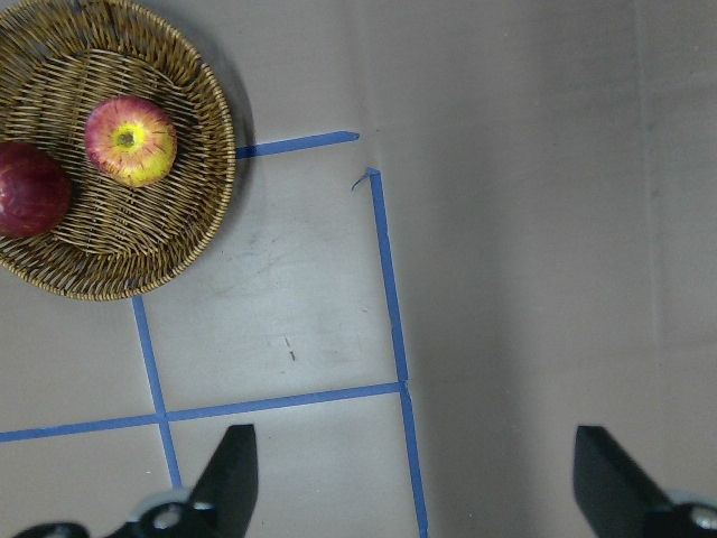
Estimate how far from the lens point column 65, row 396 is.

501 millimetres.

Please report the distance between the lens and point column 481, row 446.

497 millimetres.

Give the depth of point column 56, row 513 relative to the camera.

520 millimetres.

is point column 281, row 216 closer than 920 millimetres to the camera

Yes.

